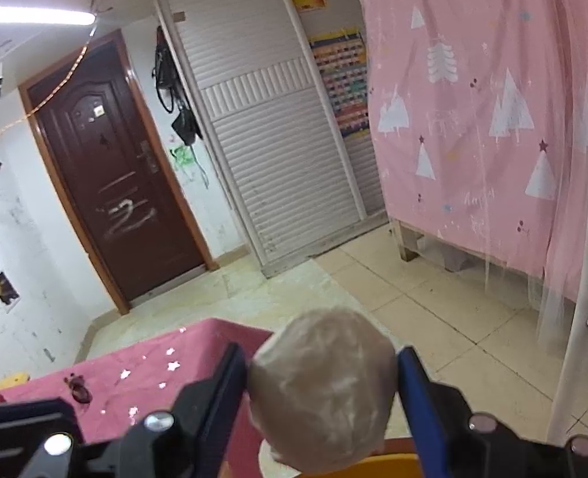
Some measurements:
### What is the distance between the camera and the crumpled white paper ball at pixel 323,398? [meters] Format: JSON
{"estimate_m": 0.10}

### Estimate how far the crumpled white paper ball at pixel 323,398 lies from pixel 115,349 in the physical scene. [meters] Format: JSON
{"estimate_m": 2.48}

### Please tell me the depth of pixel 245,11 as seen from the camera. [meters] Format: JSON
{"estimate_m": 1.81}

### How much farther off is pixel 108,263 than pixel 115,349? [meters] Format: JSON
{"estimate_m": 0.40}

